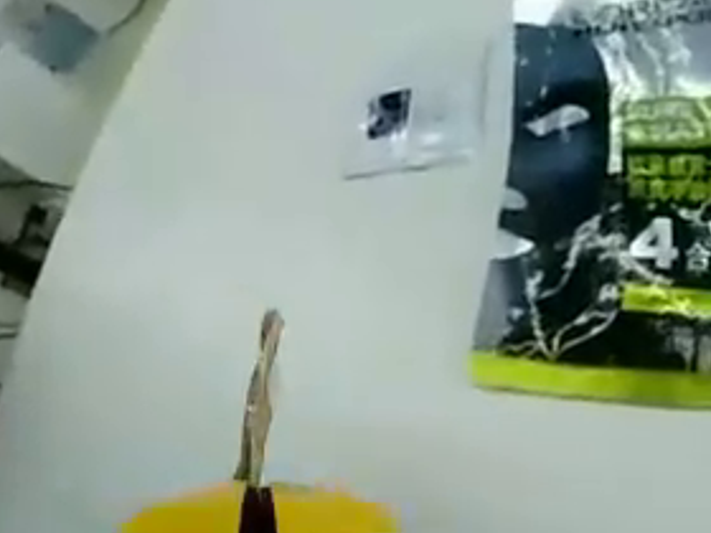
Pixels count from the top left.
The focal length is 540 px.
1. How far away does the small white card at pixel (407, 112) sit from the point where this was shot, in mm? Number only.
230
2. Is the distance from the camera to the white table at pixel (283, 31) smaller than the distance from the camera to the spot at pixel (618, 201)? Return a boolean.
False
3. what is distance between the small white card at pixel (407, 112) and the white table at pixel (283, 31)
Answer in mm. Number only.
145
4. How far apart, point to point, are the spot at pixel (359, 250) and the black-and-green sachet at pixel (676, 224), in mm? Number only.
121
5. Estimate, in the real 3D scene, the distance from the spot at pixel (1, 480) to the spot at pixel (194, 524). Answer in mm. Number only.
330
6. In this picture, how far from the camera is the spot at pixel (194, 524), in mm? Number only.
90
